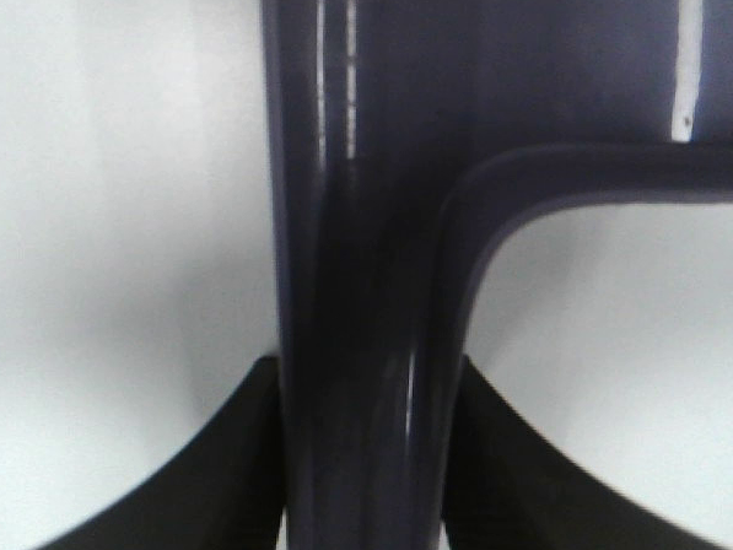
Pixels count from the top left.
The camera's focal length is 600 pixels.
1. Depth ordering question: point (726, 339) in front of point (609, 54) relative to the camera? Reply YES or NO.
NO
2. I'd like to know how much farther point (673, 442) is than point (373, 379) from where the camera is. Round it. Don't use digits.
three centimetres
3. What's the z-distance of point (485, 523) from the camera? Round it. Don't use digits.
nine centimetres
4. Would you say point (114, 179) is behind point (198, 486), depth-wise, from the camera's view? Reply YES or NO.
YES
5. How far do you reckon point (726, 339) is from point (114, 179)? Round it. Don't use digits.
thirteen centimetres
